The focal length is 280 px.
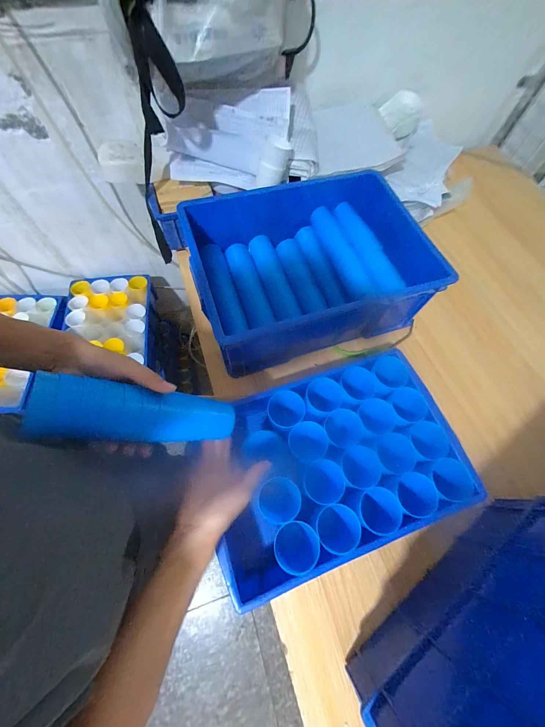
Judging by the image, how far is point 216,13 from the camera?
1.321 ft

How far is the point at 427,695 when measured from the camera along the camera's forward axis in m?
0.305

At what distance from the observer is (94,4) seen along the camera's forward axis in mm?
484

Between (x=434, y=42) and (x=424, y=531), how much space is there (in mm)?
1382

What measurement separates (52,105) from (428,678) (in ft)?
3.811

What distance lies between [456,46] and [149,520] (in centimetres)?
154.0

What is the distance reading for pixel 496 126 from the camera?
42.53 inches

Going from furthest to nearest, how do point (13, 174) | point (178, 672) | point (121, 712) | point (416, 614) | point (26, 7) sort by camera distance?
point (178, 672)
point (13, 174)
point (26, 7)
point (416, 614)
point (121, 712)

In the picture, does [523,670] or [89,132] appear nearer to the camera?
[523,670]

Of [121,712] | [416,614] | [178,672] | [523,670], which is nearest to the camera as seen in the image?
[121,712]

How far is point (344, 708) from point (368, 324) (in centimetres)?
62.3

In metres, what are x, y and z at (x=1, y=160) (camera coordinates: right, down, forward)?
(-0.656, -0.491, 0.671)

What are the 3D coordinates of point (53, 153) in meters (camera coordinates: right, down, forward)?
(-0.532, -0.510, 0.672)

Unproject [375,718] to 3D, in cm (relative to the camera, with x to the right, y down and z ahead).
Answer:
(11.8, 40.8, 31.9)

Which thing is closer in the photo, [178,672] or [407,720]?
[407,720]

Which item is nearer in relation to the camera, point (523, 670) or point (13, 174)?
point (523, 670)

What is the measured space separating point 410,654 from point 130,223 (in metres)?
1.115

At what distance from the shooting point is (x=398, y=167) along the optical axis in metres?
0.807

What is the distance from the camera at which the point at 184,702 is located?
2.977ft

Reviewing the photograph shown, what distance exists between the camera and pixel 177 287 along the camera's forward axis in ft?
3.620

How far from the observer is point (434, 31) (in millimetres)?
849

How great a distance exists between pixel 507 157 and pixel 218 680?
2176mm

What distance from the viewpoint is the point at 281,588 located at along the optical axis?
0.366 meters
